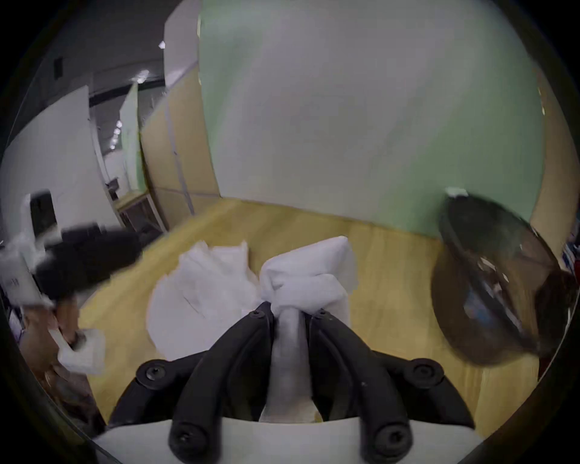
Of point (x=353, y=323) and point (x=349, y=130), the more remote from the camera is point (x=349, y=130).
From the viewpoint of this photo, point (x=178, y=165) is 80.2 cm away.
Point (x=305, y=90) is at a depth of 32.7 cm.
A string stretched from point (x=295, y=135) to point (x=176, y=168) would measure 80.8 cm.
From the camera's viewpoint, the farther of point (x=176, y=168) and point (x=295, y=135) is point (x=176, y=168).
From the viewpoint of this photo, point (x=392, y=195) is 36.5 cm away.
